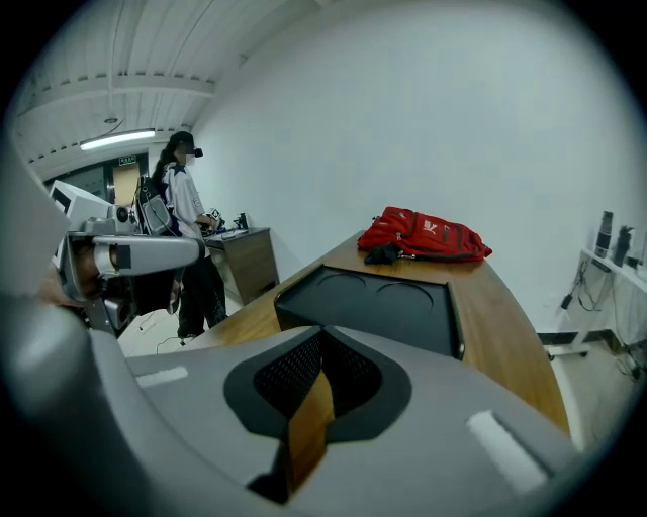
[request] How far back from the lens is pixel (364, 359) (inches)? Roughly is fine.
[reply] 3 inches.
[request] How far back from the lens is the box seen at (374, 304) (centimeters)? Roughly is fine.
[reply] 20 centimeters.
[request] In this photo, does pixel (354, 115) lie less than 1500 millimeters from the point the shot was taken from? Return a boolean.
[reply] True
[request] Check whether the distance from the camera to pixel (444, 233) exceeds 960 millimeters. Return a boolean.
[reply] False
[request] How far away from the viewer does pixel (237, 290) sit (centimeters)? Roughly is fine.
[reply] 130 centimeters.
